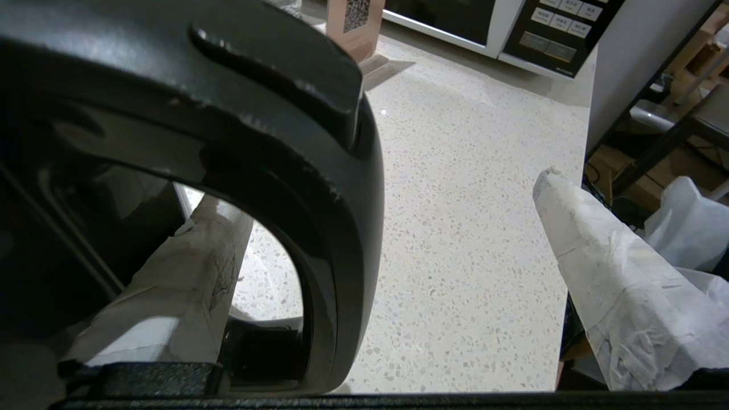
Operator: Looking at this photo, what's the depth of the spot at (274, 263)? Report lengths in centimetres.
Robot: 25.9
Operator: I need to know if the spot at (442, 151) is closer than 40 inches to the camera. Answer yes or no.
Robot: Yes
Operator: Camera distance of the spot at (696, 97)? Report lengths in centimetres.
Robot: 194.6
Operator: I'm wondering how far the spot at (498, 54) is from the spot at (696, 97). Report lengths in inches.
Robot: 86.4
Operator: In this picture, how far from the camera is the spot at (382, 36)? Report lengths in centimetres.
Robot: 50.9
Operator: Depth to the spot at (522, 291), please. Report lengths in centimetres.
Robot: 28.8
